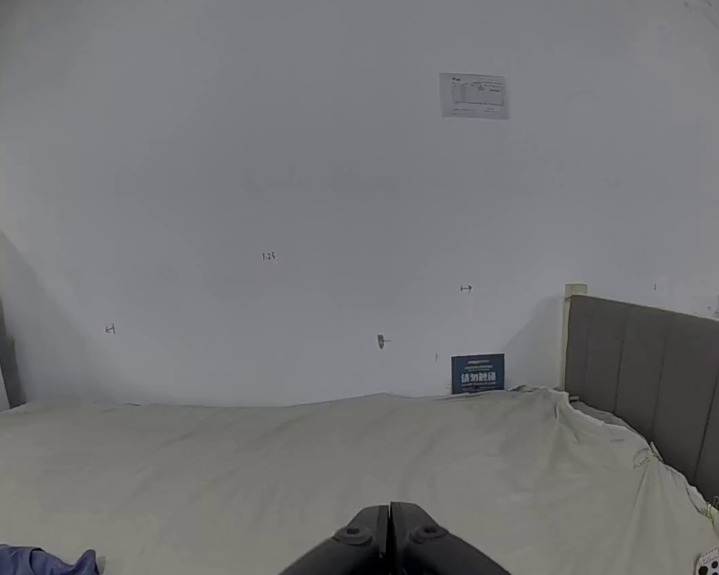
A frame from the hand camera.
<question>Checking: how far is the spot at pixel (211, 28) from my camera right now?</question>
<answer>approximately 1.176 metres</answer>
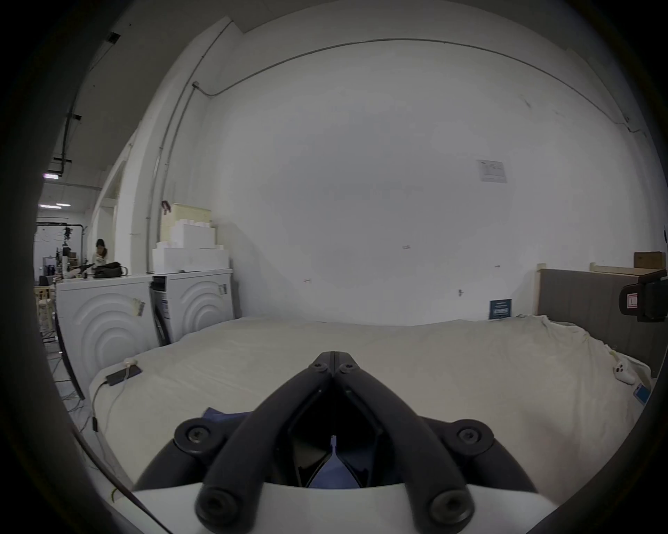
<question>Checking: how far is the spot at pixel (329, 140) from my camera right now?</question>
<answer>approximately 1.247 metres</answer>
